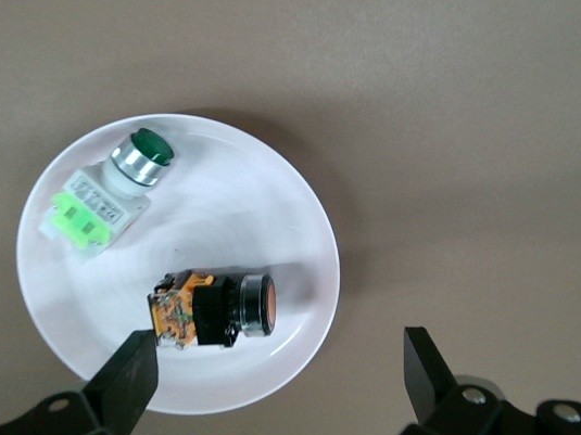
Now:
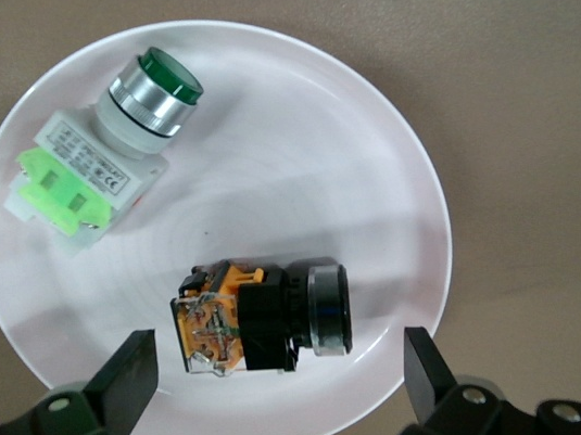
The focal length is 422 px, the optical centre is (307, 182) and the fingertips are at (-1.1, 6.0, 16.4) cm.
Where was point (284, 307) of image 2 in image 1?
[224, 301]
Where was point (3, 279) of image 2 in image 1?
[33, 278]
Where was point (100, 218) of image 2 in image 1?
[102, 238]
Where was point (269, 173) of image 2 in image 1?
[220, 209]
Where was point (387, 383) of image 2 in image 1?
[299, 358]
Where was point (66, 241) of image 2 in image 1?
[79, 253]
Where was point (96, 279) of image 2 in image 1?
[97, 280]
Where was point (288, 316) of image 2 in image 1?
[226, 308]
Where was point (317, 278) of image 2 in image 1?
[248, 283]
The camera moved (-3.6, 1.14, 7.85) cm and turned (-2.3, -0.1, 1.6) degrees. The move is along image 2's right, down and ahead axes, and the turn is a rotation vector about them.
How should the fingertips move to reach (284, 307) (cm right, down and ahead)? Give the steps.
Same point in image 1: (224, 301)
Lens distortion: small
With the camera's turn undone = (224, 301) rotated by (2.3, 0.1, -1.6) degrees = (229, 285)
Disparity in x = 229 - 284 = -55 px
Pixels from centre = 229 - 307 = -78 px
Depth = (focal length * move right - pixels from centre * move ahead) / disparity = (422 * (-3.6) - (-78) * 7.85) / (-55) = (-1519.2 - (-612.3)) / (-55) = -906.9 / (-55) = 16.5 cm
Right of the camera = (x - centre x) * depth / focal length = (284 - 307) * 16.5 / 422 = -0.9 cm
Down from the camera = (y - centre y) * depth / focal length = (307 - 182) * 16.5 / 422 = 4.9 cm
From the fingertips = (right, down, depth) - fingertips = (-0.9, 4.9, 16.5) - (-1.1, 6.0, 16.4) = (0.2, -1.1, 0.1) cm
Would closing now pinch that exact spot? maybe
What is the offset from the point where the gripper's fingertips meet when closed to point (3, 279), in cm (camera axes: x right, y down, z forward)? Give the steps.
Same point in image 1: (33, 278)
Lens distortion: small
With the camera's turn undone = (33, 278) rotated by (2.3, 0.1, -1.6) degrees = (39, 268)
Disparity in x = 39 - 3 = 36 px
Pixels from centre = 39 - 307 = -268 px
Depth = (focal length * move right - pixels from centre * move ahead) / disparity = (422 * (-3.6) - (-268) * 7.85) / 36 = (-1519.2 - (-2103.8)) / 36 = 584.6 / 36 = 16.2 cm
Right of the camera: about -11.9 cm
Down from the camera: about 3.7 cm
From the fingertips = (right, down, depth) - fingertips = (-11.9, 3.7, 16.2) - (-1.1, 6.0, 16.4) = (-10.8, -2.3, -0.2) cm
Would closing now pinch that exact spot? no
